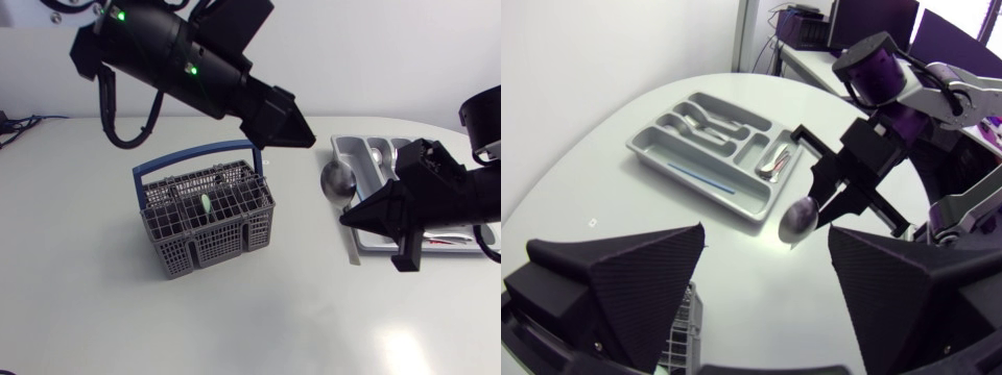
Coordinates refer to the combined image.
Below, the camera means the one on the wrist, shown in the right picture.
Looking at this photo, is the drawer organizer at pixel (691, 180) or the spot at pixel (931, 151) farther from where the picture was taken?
The spot at pixel (931, 151)

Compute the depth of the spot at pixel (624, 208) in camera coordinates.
44.8 centimeters

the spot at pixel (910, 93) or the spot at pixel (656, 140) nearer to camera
The spot at pixel (910, 93)

